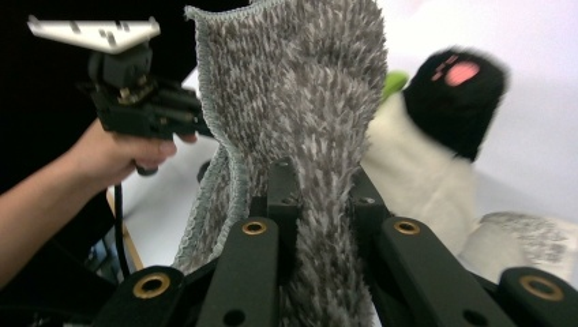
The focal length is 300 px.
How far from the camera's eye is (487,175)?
227 millimetres

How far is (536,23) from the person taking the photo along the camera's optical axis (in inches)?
10.46

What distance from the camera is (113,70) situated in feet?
0.796

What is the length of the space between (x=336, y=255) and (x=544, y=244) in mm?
196

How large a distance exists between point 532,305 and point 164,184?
439 millimetres

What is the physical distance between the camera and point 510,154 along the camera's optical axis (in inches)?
8.89

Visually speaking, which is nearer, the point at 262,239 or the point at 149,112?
the point at 262,239

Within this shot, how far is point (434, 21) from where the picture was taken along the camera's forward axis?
1.068ft

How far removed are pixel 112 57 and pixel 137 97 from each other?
0.125 feet

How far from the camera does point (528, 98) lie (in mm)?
238

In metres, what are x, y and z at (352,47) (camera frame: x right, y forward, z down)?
(0.022, 0.104, -0.041)

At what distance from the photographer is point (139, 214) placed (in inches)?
16.70

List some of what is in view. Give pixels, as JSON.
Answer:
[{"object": "cloth", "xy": [307, 102]}]

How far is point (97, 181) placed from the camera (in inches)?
12.26

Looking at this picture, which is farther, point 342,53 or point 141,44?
point 141,44

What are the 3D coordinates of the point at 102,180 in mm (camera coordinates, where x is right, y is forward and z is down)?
(-197, 312, 19)

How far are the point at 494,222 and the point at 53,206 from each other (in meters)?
0.403

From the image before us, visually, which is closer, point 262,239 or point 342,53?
point 262,239
